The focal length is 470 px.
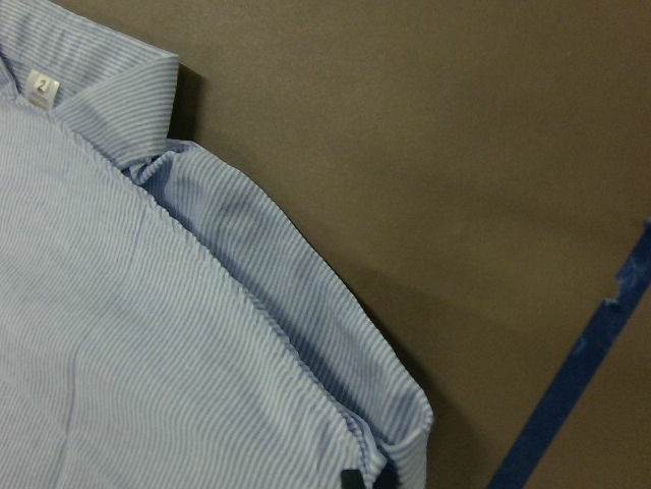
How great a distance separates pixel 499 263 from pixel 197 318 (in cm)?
12.4

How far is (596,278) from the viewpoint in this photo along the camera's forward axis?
6.50 inches

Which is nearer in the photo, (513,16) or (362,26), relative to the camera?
(513,16)

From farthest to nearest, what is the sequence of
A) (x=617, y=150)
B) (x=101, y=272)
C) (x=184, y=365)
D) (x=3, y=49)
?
1. (x=3, y=49)
2. (x=101, y=272)
3. (x=184, y=365)
4. (x=617, y=150)

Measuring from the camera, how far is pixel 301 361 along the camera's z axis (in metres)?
0.179

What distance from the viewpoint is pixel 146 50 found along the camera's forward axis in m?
0.229

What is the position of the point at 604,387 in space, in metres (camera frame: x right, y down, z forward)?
(0.097, 0.050, 0.163)

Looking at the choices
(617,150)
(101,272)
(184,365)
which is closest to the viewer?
(617,150)

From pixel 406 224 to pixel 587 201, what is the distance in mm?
65

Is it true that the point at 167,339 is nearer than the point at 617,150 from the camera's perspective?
No

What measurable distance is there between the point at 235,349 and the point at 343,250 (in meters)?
0.060

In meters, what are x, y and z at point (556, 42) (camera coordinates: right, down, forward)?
(0.085, -0.074, 0.173)

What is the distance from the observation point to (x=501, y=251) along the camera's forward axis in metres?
0.176

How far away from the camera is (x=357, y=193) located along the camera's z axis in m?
0.196

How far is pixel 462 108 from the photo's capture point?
18.3cm

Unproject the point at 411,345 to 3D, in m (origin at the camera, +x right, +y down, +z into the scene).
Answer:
(0.033, 0.041, 0.186)

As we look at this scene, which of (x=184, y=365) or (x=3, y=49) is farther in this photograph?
(x=3, y=49)

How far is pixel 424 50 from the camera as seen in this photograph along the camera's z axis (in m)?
0.190

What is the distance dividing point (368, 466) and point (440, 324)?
0.192ft

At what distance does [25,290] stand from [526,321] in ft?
0.779

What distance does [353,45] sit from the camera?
200mm

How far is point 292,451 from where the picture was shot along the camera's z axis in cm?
16.8

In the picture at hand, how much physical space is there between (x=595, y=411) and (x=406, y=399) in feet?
0.217
